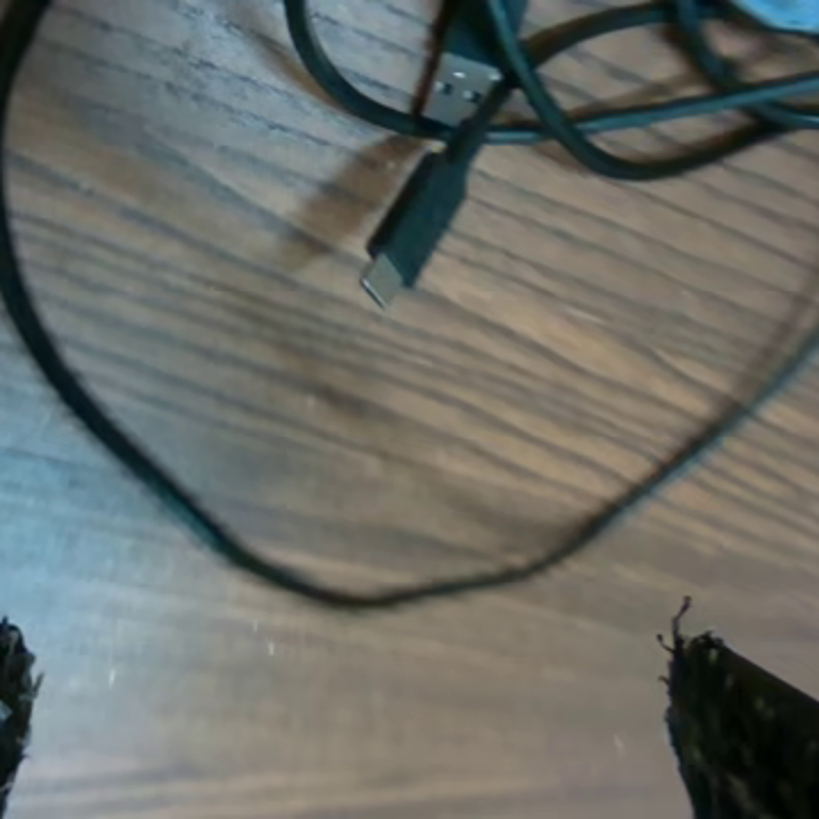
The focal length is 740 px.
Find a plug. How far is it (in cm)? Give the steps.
Pixel: (467, 64)
Opposite edges: (438, 58), (499, 69)
Size in the image = √((499 − 438)² + (69 − 58)²) = 62 px
Real size ≈ 1.3 cm
Depth = focal length × real size / size in the image = 740 × 1.3 / 62 = 15.5 cm
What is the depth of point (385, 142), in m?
0.156
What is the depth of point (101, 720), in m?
0.200
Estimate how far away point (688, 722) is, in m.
0.091
